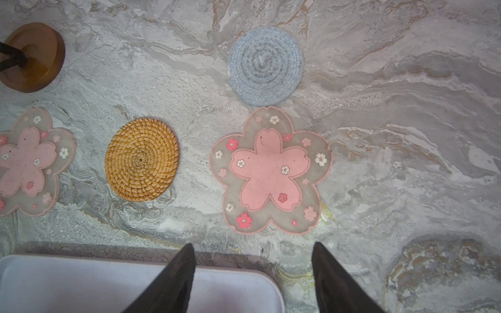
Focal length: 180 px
- width of the pale blue knitted coaster at (265, 59), in cm? Roughly is fine. Return JSON.
- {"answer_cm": 10}
- Give the depth of the rattan coaster at (141, 159) relative to the camera. Answer in cm. Roughly is fine. Return JSON.
- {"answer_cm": 24}
